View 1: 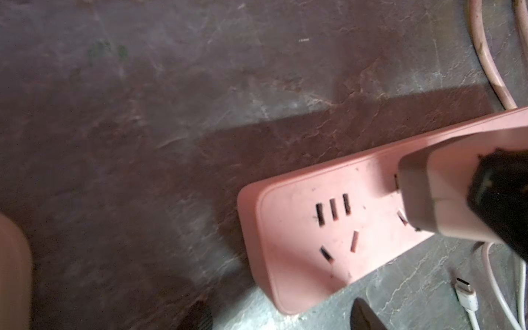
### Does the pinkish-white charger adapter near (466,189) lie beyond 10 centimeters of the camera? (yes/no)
No

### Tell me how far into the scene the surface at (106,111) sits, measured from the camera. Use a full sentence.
Looking through the camera, the surface at (106,111) is about 8.9 centimeters away.

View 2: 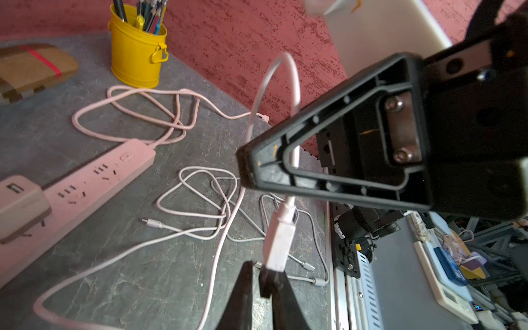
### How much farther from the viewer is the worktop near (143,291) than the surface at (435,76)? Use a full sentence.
The depth of the worktop near (143,291) minus the depth of the surface at (435,76) comes out to 13.9 centimeters.

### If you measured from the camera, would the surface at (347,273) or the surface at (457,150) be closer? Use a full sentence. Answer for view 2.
Of the surface at (347,273) and the surface at (457,150), the one in front from the camera's view is the surface at (457,150).

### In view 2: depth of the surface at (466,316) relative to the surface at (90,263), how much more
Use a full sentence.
Taking the surface at (90,263) as the reference, the surface at (466,316) is farther away by 28.9 centimeters.

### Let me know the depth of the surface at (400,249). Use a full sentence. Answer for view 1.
The surface at (400,249) lies at roughly 10.5 centimeters from the camera.

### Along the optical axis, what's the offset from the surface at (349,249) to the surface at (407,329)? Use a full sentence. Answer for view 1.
The surface at (407,329) is more remote from the camera than the surface at (349,249) by 5.2 centimeters.

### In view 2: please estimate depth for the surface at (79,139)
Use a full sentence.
The camera depth at the surface at (79,139) is 28.9 centimeters.

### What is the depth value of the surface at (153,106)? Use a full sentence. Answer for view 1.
By my estimate, the surface at (153,106) is 9.4 centimeters from the camera.

